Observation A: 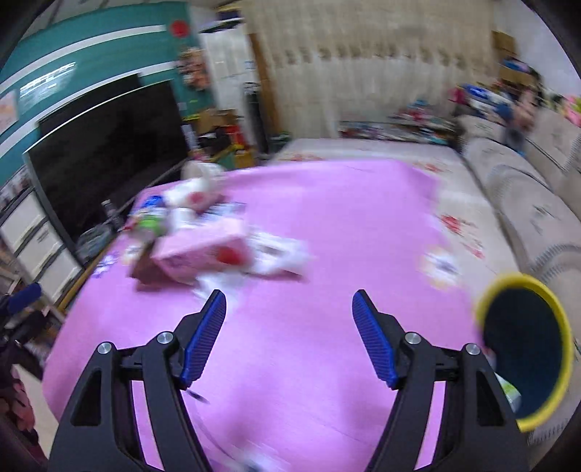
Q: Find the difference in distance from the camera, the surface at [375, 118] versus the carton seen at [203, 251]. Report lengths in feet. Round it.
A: 7
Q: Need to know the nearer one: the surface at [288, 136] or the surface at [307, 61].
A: surface at [307, 61]
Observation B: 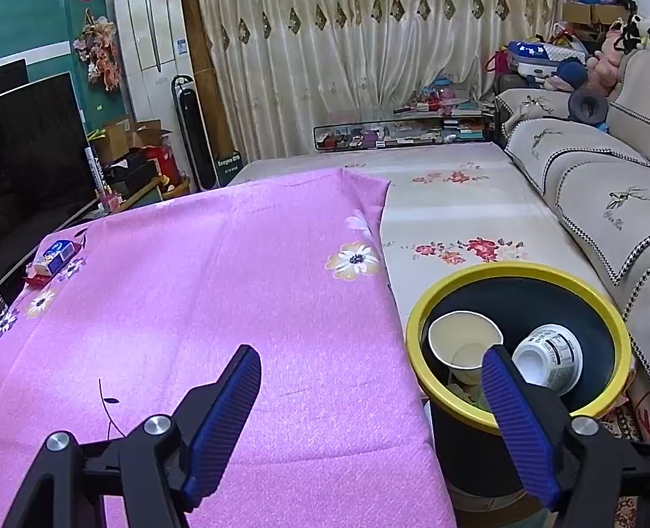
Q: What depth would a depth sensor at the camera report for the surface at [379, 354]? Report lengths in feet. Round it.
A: 1
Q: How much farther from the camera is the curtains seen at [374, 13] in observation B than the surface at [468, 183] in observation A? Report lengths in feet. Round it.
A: 4
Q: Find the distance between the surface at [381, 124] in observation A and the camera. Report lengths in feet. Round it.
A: 7
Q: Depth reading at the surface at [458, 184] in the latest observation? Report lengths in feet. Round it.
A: 6
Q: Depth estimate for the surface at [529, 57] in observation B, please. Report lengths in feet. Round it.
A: 6
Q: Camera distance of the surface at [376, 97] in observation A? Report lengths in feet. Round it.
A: 7
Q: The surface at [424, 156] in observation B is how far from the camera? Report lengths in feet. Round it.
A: 7
